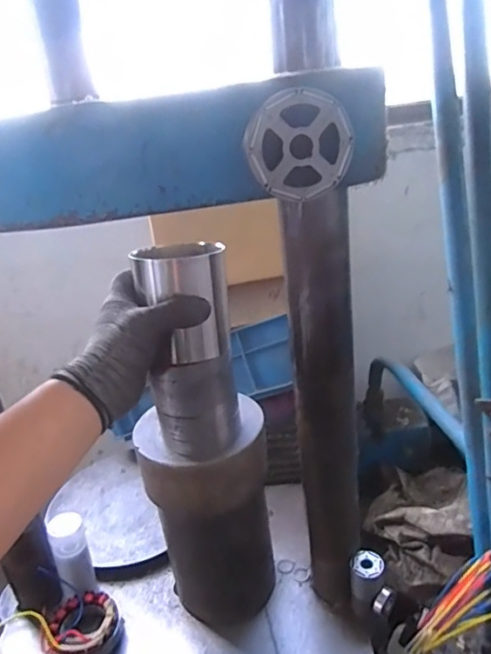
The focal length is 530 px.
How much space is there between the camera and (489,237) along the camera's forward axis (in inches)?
19.65

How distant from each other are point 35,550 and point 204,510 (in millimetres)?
252

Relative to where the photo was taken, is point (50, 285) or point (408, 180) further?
point (50, 285)

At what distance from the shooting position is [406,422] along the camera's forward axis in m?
1.013

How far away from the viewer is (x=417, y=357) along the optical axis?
1201 millimetres

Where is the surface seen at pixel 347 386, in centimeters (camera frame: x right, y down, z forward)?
(10.7, 6.2, 55.3)

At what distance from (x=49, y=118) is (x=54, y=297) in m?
0.844

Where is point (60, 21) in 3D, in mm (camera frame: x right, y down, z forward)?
(-151, -250, 439)

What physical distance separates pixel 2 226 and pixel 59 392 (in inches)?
5.53

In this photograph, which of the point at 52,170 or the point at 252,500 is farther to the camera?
the point at 252,500

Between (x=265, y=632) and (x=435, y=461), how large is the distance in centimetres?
55.2

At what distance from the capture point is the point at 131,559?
2.404ft

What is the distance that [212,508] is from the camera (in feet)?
1.839

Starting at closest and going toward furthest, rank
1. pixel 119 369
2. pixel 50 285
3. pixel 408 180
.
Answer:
1. pixel 119 369
2. pixel 408 180
3. pixel 50 285

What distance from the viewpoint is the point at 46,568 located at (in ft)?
2.174

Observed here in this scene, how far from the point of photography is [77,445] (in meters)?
0.426

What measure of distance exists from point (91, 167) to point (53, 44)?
0.126 meters

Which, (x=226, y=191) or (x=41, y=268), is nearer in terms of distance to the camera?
(x=226, y=191)

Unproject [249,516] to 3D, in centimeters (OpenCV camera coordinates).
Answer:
(0.5, 21.9, 61.0)

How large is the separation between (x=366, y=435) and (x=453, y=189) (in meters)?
0.578

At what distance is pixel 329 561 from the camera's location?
0.647 m

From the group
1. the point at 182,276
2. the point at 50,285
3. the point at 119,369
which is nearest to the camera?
the point at 119,369

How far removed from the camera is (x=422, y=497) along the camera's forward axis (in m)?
0.980
